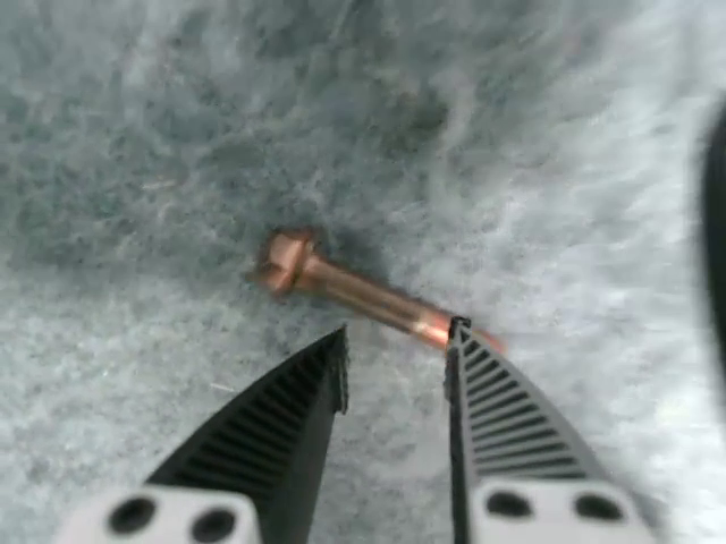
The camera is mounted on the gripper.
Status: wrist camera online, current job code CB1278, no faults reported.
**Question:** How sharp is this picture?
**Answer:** Rather soft and blurry.

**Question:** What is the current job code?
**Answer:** The current job code is CB1278.

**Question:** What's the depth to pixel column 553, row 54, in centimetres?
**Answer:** I'd say 13.2 cm.

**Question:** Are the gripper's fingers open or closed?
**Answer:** The fingers are open, with a gap between them.

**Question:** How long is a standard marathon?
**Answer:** About 42.2 kilometres.

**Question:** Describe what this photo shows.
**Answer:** A copper-coloured bolt lies on a mottled grey surface. Two dark, ridged gripper fingers with pale mounts reach in from the bottom of the view. A blurry dark shape is at the right edge.

